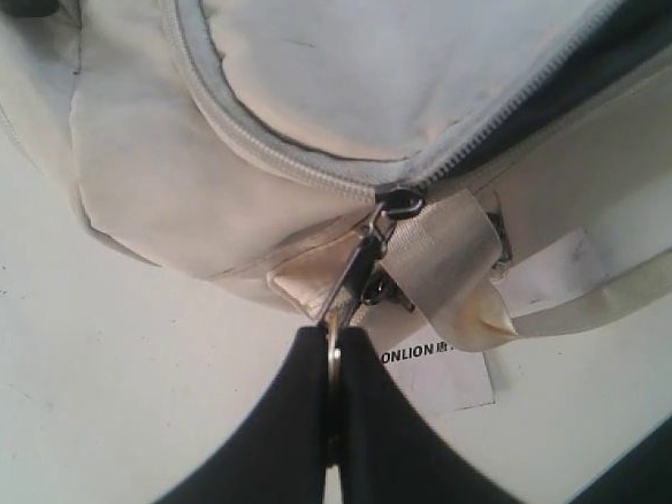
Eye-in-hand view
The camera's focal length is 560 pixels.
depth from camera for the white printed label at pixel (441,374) 31.2 cm
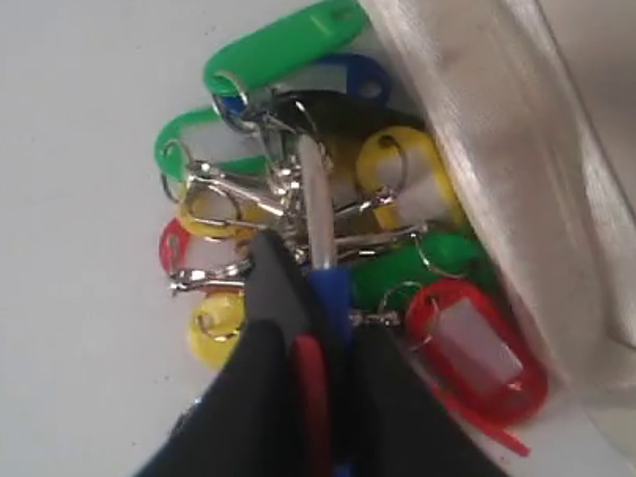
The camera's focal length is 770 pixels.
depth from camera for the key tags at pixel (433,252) 20.9 cm
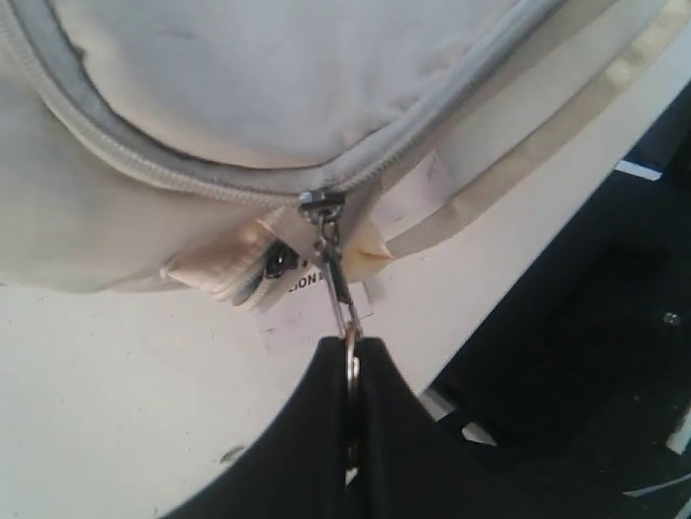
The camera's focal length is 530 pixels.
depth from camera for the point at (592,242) 52.6 cm
